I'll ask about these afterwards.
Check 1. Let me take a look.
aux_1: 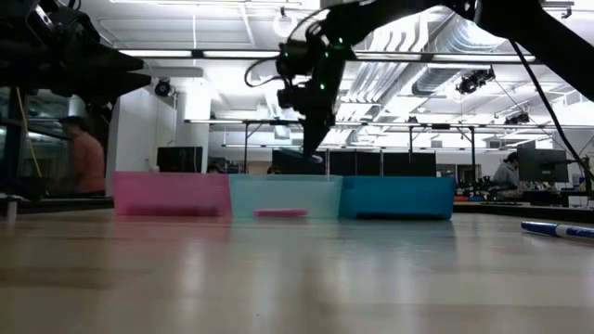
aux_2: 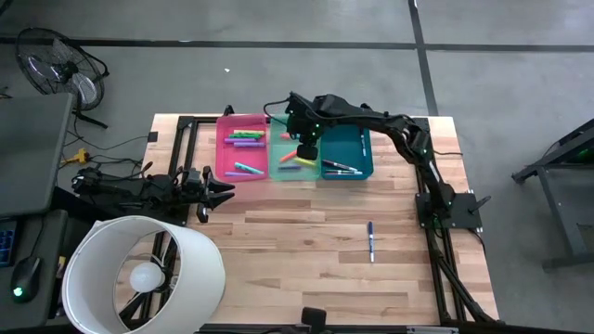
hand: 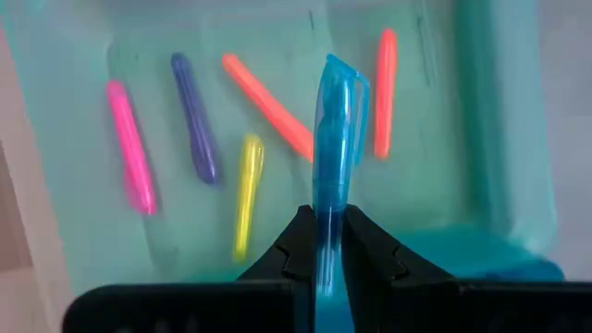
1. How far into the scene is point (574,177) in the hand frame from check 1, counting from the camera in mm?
252
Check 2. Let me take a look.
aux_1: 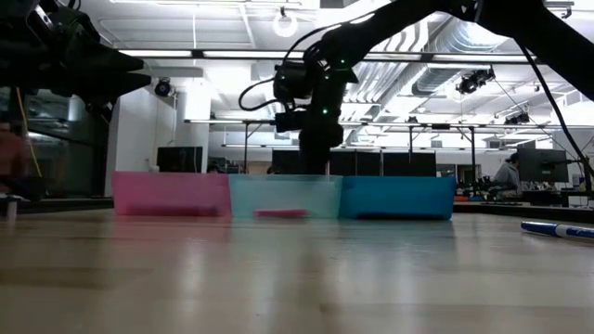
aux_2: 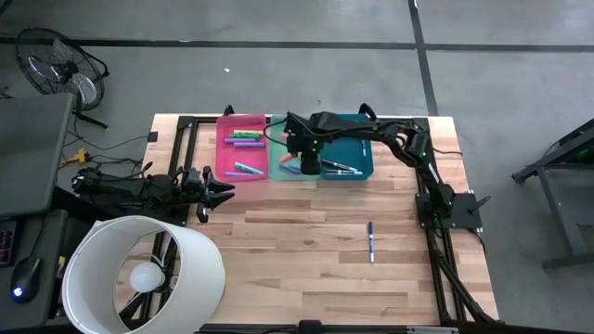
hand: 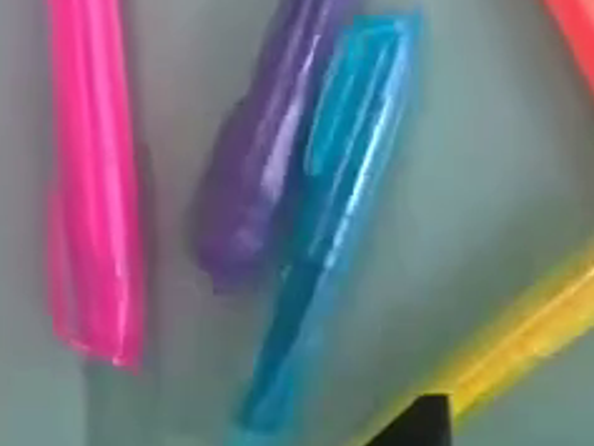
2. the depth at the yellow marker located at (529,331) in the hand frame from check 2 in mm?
147
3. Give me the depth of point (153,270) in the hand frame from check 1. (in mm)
209
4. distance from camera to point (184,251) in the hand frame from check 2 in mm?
161
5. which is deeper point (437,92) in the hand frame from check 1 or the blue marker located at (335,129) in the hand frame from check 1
point (437,92) in the hand frame from check 1
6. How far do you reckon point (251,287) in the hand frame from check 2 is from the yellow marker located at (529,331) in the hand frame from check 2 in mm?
53
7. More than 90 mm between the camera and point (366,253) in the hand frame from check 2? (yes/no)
yes
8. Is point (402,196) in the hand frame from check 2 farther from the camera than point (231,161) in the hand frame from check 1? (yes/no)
no
